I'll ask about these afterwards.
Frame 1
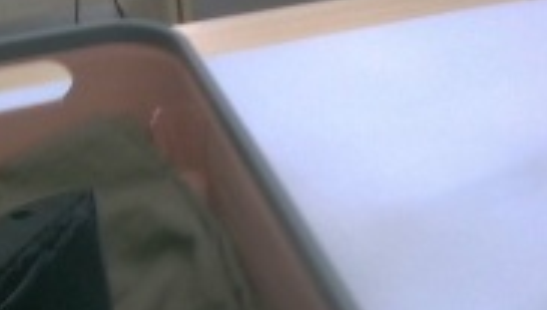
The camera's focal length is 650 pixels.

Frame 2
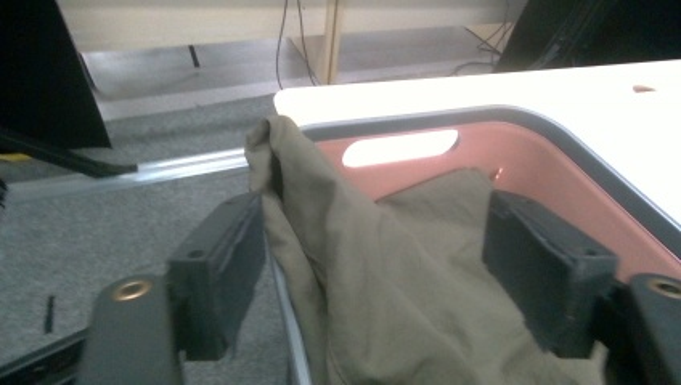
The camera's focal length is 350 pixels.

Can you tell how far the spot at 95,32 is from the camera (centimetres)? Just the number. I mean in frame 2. 108.2
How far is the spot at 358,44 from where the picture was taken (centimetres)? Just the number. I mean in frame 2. 189.0
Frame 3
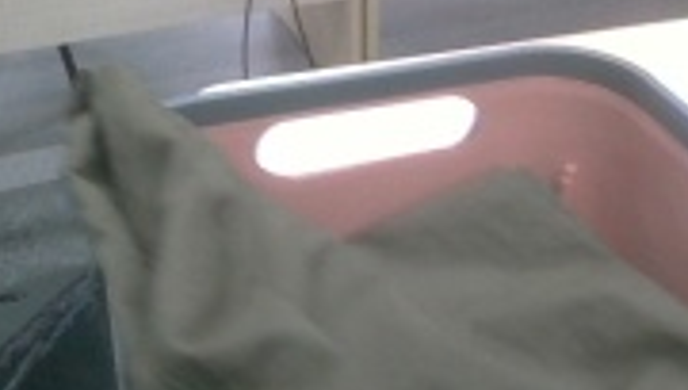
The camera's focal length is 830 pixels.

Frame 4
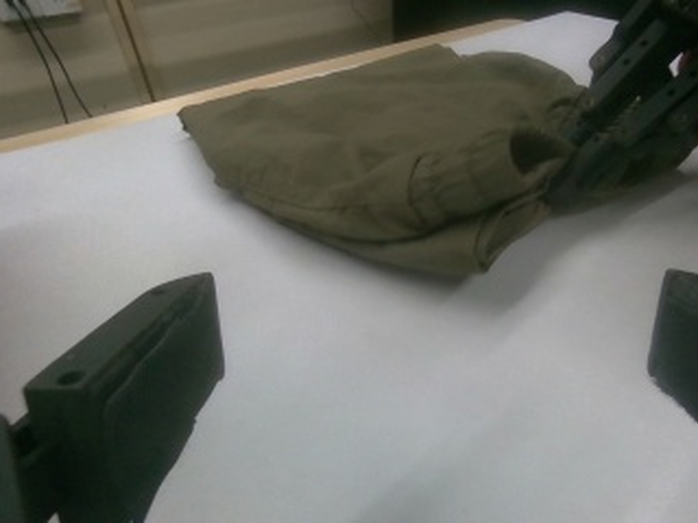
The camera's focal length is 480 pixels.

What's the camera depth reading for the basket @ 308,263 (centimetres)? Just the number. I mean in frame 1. 20.4
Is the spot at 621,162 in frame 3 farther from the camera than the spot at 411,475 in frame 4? Yes.
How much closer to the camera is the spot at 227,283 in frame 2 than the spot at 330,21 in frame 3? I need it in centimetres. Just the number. 158.0
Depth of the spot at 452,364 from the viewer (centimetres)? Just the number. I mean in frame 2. 10.8
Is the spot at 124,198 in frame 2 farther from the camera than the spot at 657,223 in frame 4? Yes.
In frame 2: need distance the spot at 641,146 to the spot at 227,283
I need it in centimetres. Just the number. 47.8
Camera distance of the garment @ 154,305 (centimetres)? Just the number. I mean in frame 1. 25.5
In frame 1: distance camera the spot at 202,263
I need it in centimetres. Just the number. 26.1
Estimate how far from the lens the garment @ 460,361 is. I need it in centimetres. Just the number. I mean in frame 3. 25.8
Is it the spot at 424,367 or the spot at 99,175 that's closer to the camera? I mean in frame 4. spot at 424,367
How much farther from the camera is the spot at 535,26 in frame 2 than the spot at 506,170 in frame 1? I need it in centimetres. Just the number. 103.7
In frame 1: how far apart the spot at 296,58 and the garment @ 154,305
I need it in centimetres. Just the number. 27.6
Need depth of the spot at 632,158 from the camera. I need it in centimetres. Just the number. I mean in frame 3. 30.2
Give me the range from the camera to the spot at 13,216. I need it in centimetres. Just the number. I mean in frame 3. 144.4
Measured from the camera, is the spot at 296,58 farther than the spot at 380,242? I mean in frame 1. Yes.
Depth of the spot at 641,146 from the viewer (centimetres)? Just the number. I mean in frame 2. 38.2
